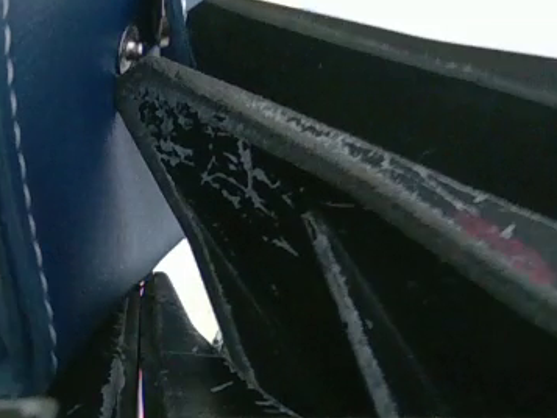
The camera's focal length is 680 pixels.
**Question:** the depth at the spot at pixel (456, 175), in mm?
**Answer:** 123 mm.

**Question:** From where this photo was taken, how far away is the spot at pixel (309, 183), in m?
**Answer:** 0.09 m.

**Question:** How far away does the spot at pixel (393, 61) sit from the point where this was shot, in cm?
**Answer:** 12 cm.

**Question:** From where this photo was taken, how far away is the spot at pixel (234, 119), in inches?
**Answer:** 4 in.

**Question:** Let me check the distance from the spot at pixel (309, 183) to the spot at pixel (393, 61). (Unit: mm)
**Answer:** 34 mm.

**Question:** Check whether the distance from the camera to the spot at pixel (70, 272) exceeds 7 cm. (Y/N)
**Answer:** Y.

